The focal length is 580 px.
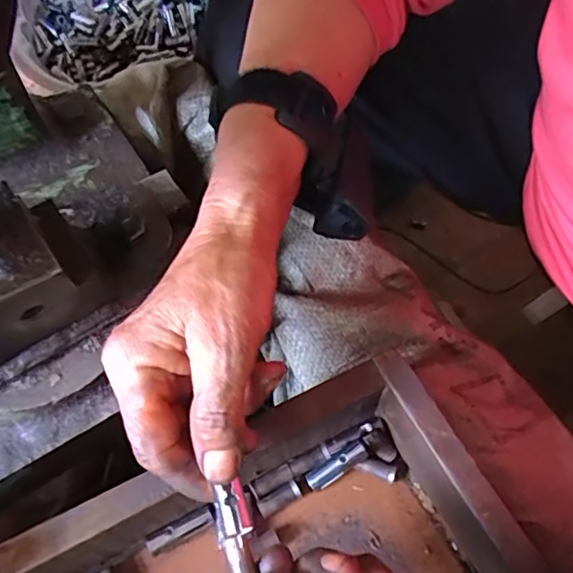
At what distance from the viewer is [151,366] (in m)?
0.24

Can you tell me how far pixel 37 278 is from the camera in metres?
0.26

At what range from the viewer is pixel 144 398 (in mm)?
238

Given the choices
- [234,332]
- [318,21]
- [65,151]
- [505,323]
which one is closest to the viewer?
[234,332]

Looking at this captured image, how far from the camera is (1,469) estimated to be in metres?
0.30

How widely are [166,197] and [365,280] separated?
0.451ft

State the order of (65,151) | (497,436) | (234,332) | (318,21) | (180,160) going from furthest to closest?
(180,160) > (65,151) > (497,436) > (318,21) > (234,332)

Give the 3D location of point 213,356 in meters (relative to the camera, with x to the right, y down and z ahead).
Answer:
(-0.029, 0.028, 0.230)

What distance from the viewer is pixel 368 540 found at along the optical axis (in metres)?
0.32

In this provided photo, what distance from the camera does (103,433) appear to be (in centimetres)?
32.1

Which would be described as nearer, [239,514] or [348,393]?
[239,514]

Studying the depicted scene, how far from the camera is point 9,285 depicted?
0.26m

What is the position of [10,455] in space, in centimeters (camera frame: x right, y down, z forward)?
(-14.4, 8.9, 30.3)

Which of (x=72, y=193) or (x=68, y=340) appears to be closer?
(x=68, y=340)

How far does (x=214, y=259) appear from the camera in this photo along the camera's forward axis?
24.4cm

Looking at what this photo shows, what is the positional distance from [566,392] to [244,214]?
57.0 cm

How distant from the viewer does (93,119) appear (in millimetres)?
396

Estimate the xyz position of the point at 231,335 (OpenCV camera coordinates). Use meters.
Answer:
(-0.022, 0.020, 0.232)

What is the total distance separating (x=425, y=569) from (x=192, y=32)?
848 millimetres

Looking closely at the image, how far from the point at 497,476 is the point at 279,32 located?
0.27 meters

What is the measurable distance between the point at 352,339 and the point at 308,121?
13.5cm

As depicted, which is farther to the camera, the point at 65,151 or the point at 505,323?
the point at 505,323

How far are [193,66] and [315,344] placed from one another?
23.0 cm
